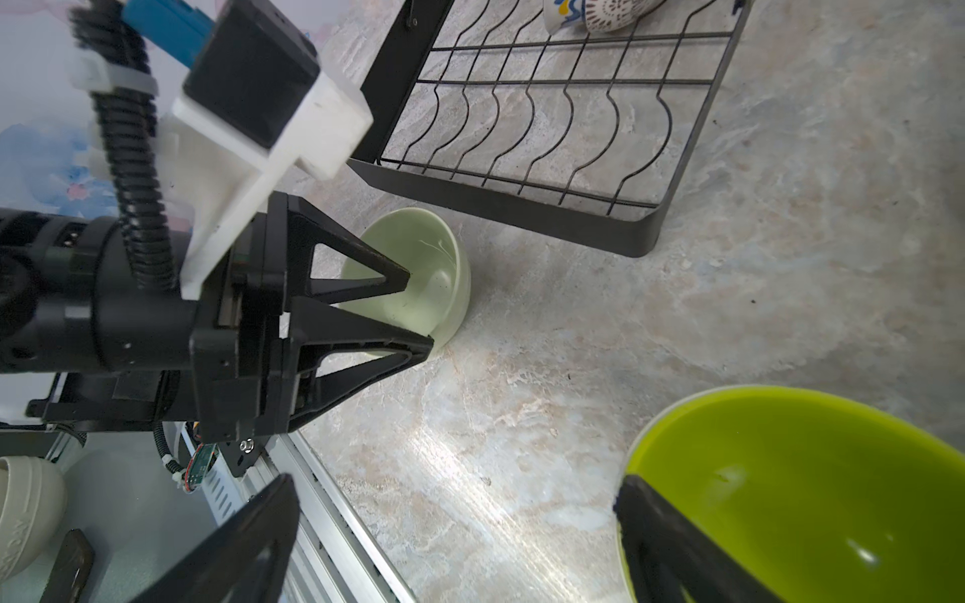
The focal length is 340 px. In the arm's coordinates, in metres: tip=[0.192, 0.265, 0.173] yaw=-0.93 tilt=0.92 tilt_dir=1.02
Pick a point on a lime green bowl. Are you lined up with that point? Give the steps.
Lime green bowl: at (809, 486)
Spot straight below the gripper: (567, 463)
Error right in the picture ≈ 0.111 m
Error up in the picture ≈ -0.003 m
Picture right, in the arm's axes = (cos(yaw), sin(yaw)) = (cos(-0.93), sin(-0.93)) = (0.598, -0.802)
Picture up, in the arm's axes = (-sin(yaw), cos(yaw)) = (0.802, 0.598)
Move = error right * picture right + error up * picture up = 0.111 * (0.598, -0.802) + (-0.003) * (0.802, 0.598) = (0.064, -0.091) m
Goal = tip + move = (0.192, 0.265) + (0.064, -0.091) = (0.256, 0.174) m
Length of the move = sqrt(0.064^2 + (-0.091)^2) = 0.111 m
Lined up (within 0.02 m)? 0.111 >= 0.02, so no
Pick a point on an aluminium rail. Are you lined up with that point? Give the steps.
Aluminium rail: at (323, 501)
Spot straight below the gripper: (567, 463)
Error right in the picture ≈ -0.224 m
Error up in the picture ≈ -0.038 m
Picture right, in the arm's axes = (cos(yaw), sin(yaw)) = (cos(-0.93), sin(-0.93)) = (0.598, -0.802)
Picture up, in the arm's axes = (-sin(yaw), cos(yaw)) = (0.802, 0.598)
Move = error right * picture right + error up * picture up = -0.224 * (0.598, -0.802) + (-0.038) * (0.802, 0.598) = (-0.164, 0.157) m
Goal = tip + move = (0.192, 0.265) + (-0.164, 0.157) = (0.028, 0.422) m
Length of the move = sqrt((-0.164)^2 + 0.157^2) = 0.227 m
Lined up (within 0.02 m)? 0.227 >= 0.02, so no
